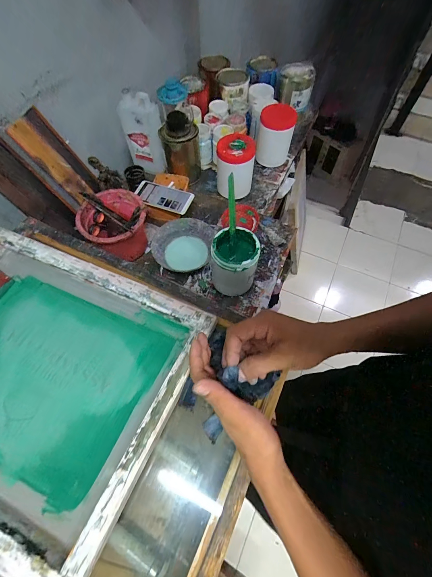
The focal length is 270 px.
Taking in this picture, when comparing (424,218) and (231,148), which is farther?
(424,218)

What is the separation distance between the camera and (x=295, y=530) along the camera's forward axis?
256mm

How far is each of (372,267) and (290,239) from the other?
114.5 cm

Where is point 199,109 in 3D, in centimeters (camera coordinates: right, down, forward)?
(-5.0, -53.2, 80.2)

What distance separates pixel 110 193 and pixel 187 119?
27.8 centimetres

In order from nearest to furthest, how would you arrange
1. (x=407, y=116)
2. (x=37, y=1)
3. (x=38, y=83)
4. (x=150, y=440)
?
1. (x=150, y=440)
2. (x=37, y=1)
3. (x=38, y=83)
4. (x=407, y=116)

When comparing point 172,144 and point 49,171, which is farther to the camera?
point 172,144

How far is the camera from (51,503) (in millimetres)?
337

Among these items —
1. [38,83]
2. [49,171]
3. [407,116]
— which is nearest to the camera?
[49,171]

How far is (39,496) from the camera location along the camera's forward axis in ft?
1.113

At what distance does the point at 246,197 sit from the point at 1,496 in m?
0.780

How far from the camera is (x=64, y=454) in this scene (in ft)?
1.189

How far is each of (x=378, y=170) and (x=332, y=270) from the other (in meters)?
0.848

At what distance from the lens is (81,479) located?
1.147 ft

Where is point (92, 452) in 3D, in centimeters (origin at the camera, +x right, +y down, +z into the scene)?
(-16.7, 22.1, 36.3)

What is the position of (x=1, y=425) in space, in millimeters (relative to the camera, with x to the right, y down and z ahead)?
(-299, 191, 376)

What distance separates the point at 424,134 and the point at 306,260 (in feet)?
4.082

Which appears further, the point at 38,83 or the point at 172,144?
the point at 38,83

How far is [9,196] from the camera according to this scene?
0.570 m

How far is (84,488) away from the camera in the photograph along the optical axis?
1.131 feet

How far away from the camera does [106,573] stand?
0.414 metres

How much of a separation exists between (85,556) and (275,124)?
89.7 centimetres

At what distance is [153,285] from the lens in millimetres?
498
